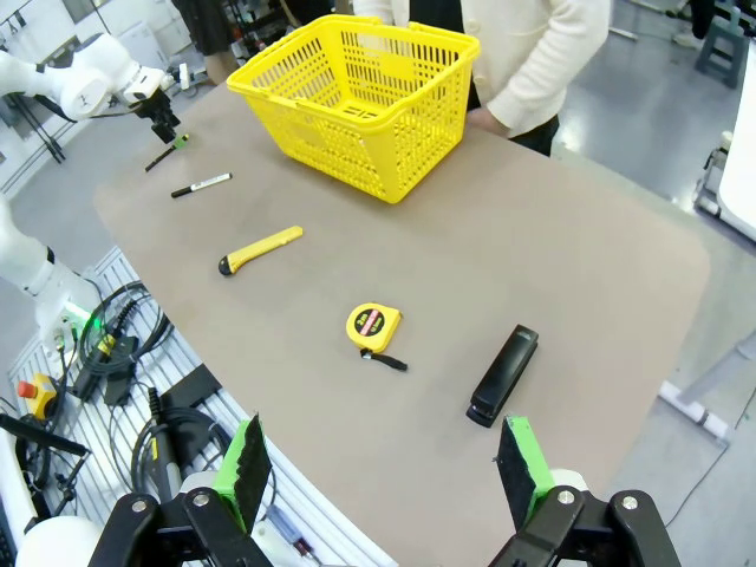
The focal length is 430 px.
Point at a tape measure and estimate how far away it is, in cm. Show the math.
Position in the image: (371, 324)
Edge pixels: (371, 304), (378, 360)
Size in the image = √((378 − 371)² + (360 − 304)²) = 56 px
Real size ≈ 7.2 cm
Depth = focal length × real size ÷ size in the image = 430 × 7.2 ÷ 56 = 55.3 cm
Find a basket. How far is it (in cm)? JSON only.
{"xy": [358, 97], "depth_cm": 79.4}
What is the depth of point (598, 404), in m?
0.44
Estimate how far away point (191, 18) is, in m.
1.93
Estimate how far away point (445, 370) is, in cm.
50.1
